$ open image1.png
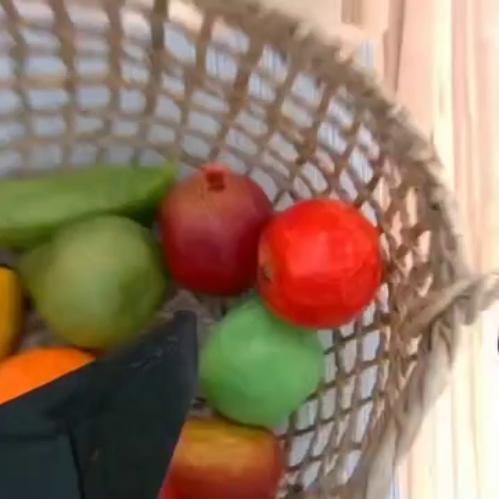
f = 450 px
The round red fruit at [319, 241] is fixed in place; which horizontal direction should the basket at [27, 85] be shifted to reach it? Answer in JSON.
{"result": "right"}

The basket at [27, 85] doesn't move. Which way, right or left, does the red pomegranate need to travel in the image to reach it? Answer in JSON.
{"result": "left"}

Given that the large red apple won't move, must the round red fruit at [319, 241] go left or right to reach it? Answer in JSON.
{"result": "left"}

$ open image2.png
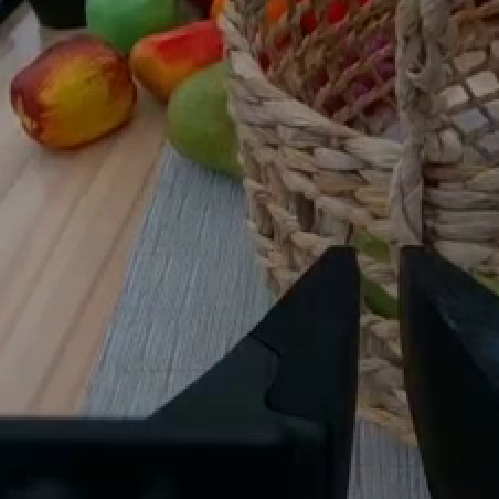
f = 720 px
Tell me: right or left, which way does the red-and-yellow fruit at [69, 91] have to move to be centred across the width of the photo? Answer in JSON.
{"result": "right"}

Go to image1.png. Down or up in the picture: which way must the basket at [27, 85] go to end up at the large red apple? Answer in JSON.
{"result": "down"}

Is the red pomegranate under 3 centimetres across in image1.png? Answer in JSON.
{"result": false}

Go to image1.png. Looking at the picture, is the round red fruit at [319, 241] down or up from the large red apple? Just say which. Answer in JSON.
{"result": "up"}

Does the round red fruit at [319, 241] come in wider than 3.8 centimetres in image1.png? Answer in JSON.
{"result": true}

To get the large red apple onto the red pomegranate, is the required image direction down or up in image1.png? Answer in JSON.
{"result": "up"}

